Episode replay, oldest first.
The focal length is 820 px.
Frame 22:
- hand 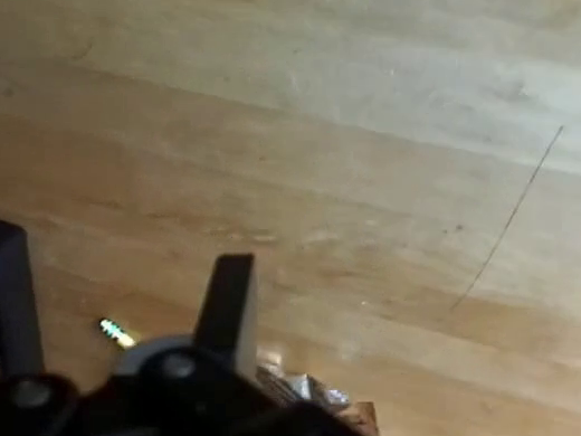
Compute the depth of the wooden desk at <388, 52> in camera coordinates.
approx. 35.4 cm
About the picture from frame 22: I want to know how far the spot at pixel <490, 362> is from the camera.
approx. 43.1 cm
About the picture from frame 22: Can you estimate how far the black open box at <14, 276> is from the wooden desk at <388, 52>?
approx. 26.7 cm
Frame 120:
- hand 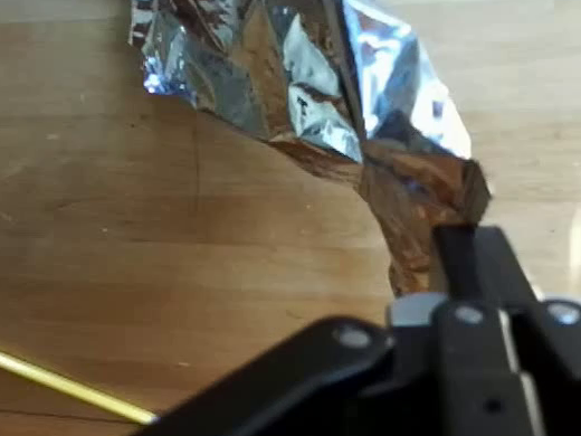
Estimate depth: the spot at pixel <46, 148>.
approx. 33.4 cm
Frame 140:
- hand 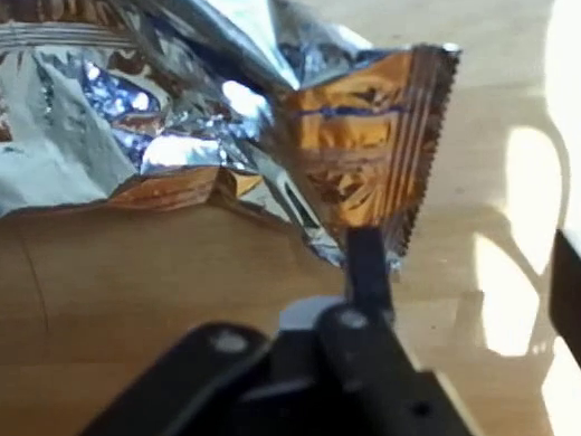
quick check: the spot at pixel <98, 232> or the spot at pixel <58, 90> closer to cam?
the spot at pixel <58, 90>
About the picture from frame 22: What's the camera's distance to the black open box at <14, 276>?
approx. 48.9 cm
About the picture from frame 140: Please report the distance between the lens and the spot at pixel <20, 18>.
approx. 20.5 cm
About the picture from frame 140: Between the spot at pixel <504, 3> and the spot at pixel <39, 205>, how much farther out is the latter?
approx. 5.0 cm
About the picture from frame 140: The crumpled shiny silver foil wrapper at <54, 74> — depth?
approx. 21.6 cm
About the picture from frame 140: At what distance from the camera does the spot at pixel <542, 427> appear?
approx. 31.8 cm
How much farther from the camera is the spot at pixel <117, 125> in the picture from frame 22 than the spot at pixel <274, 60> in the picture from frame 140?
24.8 cm
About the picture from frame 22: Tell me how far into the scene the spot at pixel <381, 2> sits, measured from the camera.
approx. 34.1 cm
